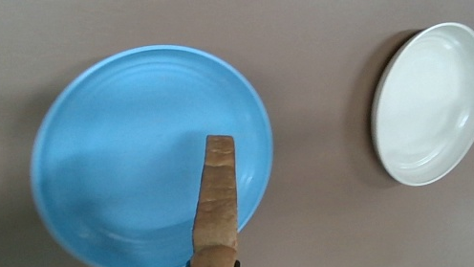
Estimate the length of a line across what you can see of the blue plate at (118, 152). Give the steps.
True size ≈ 20.0 cm
Opposite edges: (47, 227), (253, 89)
Size in the image = sqrt((253 - 47)^2 + (227 - 89)^2) = 248 px
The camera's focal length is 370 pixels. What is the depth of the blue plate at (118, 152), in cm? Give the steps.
Depth = focal length * true size / size in the image = 370 * 20.0 / 248 = 29.8 cm
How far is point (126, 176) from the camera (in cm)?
31.1
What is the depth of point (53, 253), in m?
0.307
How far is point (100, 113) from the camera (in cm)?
28.8
